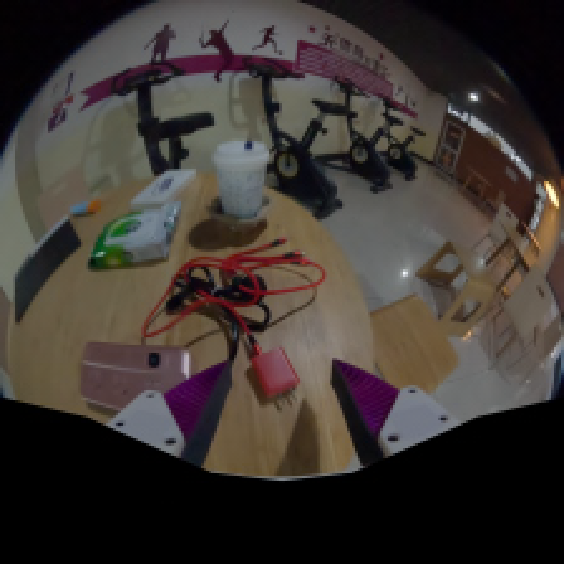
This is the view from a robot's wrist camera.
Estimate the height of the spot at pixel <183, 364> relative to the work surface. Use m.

0.030

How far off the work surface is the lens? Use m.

0.246

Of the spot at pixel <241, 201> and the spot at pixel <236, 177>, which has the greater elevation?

spot at pixel <236, 177>

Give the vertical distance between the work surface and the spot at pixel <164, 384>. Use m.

0.030

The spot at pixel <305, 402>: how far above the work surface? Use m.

0.000

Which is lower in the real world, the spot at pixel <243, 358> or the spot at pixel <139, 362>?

spot at pixel <243, 358>

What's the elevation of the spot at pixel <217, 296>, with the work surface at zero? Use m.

0.027

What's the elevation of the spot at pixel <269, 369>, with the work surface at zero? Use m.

0.029

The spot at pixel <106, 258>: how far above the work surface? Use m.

0.017

